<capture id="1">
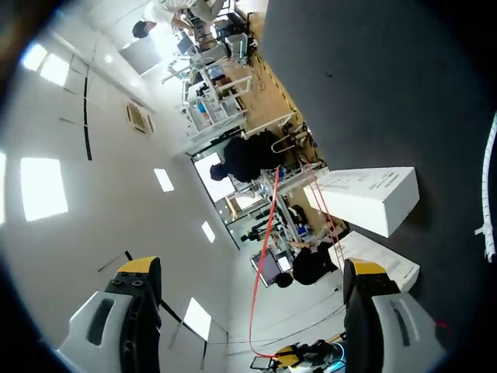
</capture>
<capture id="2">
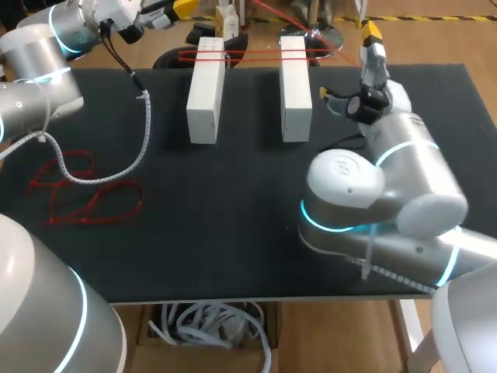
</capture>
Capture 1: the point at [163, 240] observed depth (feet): 8.0
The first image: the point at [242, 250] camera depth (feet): 19.9
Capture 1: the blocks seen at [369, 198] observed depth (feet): 0.6
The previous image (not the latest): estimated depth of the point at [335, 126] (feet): 1.1
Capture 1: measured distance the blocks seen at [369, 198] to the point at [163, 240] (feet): 9.6
